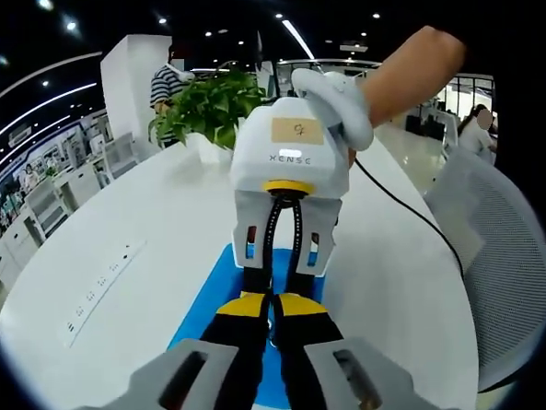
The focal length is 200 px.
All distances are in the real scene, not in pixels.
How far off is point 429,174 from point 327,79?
10.301ft

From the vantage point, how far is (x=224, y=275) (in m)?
0.22

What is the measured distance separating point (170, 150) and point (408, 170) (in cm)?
288.6

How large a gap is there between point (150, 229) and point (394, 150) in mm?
3817

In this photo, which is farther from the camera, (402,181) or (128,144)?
(128,144)

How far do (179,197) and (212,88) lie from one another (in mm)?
346

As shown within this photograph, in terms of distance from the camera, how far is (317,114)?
9.1 cm

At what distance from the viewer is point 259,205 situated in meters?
0.15

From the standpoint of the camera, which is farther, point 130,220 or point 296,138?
point 130,220

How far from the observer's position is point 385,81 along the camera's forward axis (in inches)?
5.81

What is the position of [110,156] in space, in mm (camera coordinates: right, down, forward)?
(-1944, -593, 1683)

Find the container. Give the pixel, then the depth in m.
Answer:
(213, 302), 0.192 m

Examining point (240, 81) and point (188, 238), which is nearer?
point (188, 238)

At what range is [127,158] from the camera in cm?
193.2

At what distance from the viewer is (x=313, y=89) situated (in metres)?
0.09

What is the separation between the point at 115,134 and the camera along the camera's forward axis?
2345 mm

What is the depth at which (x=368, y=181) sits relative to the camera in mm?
449

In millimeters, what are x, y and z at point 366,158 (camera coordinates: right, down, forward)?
(313, -157, 583)
